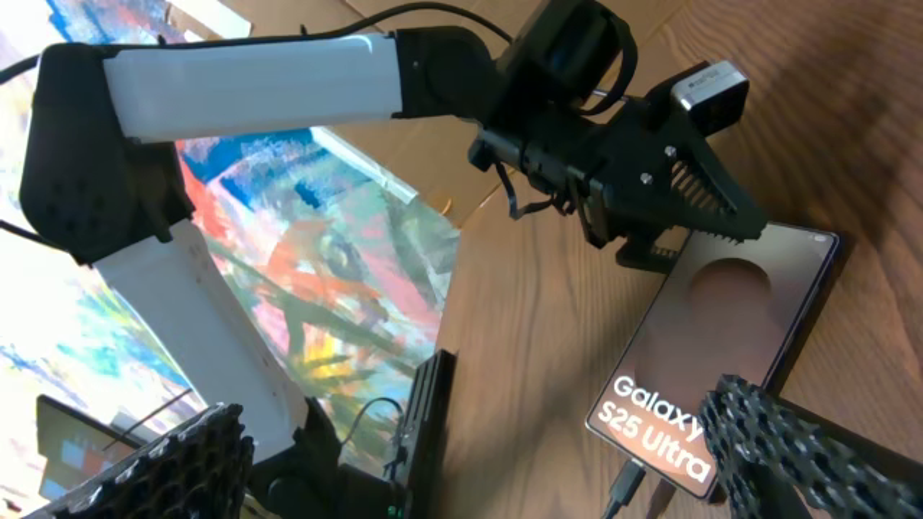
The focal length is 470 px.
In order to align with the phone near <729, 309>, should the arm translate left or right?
Right
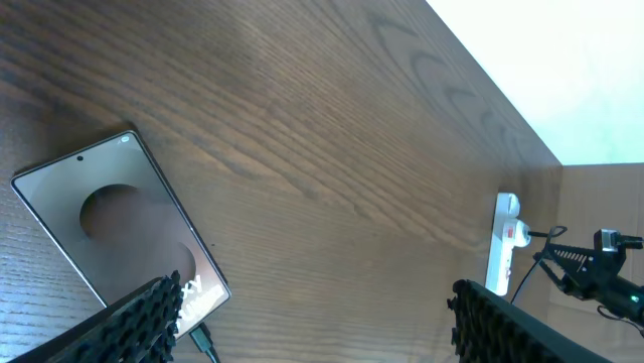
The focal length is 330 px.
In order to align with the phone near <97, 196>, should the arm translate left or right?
Left
